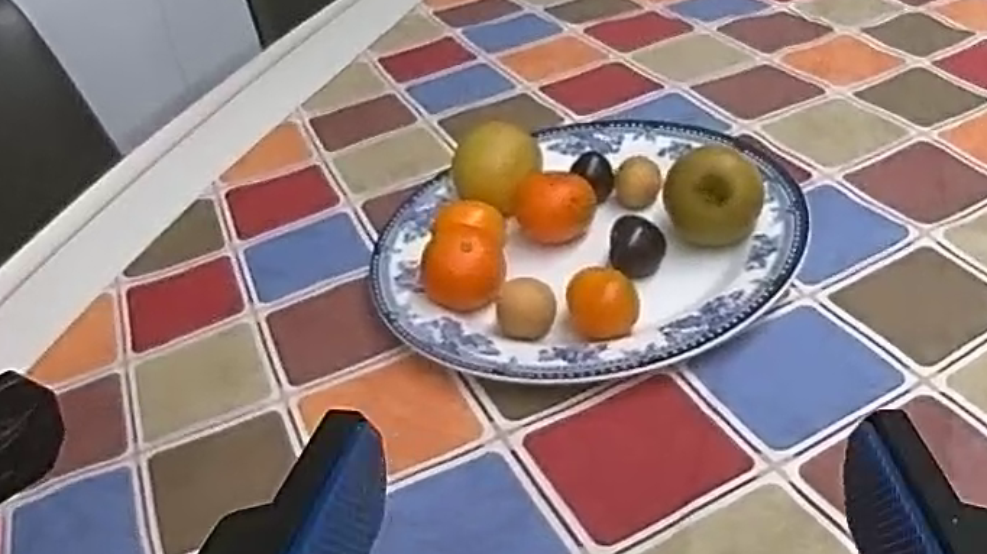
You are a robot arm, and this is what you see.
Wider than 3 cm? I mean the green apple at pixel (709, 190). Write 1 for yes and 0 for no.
1

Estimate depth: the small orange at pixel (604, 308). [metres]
0.374

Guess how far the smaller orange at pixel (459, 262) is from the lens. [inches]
15.7

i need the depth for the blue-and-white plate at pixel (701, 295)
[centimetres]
39.8

